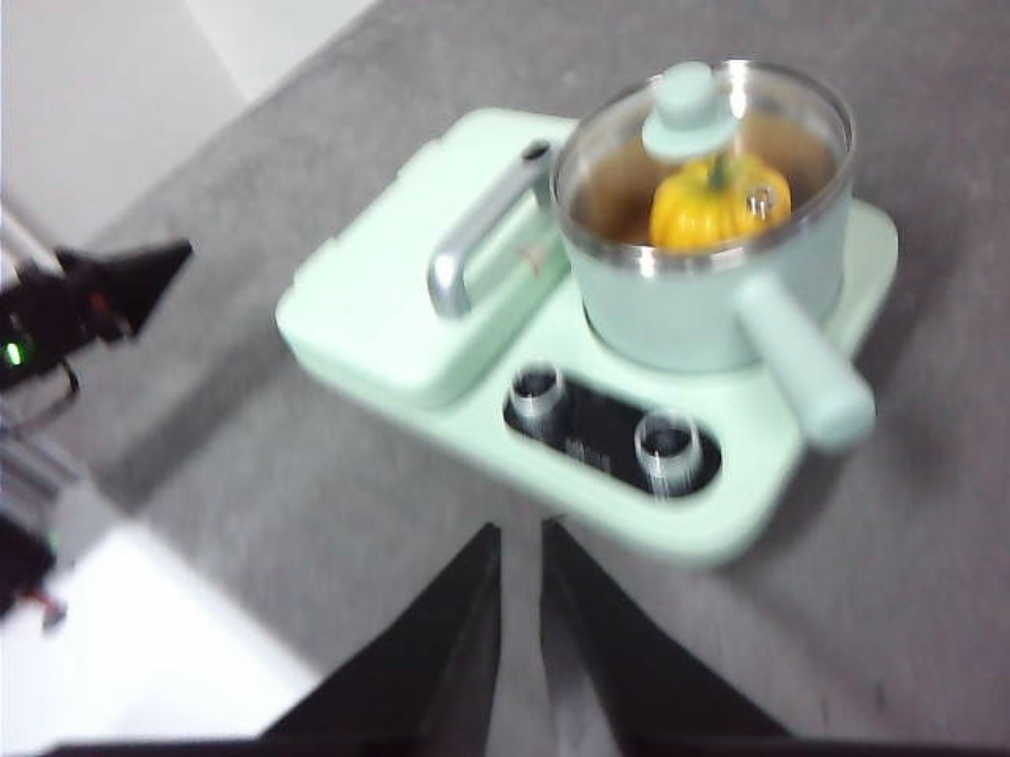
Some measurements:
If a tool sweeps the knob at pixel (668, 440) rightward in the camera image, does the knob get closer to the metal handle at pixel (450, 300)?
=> no
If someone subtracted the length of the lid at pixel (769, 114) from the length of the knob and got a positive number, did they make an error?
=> yes
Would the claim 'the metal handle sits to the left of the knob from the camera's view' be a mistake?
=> no
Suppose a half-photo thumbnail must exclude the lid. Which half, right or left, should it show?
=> left
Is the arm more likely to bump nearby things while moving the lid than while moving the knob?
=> yes
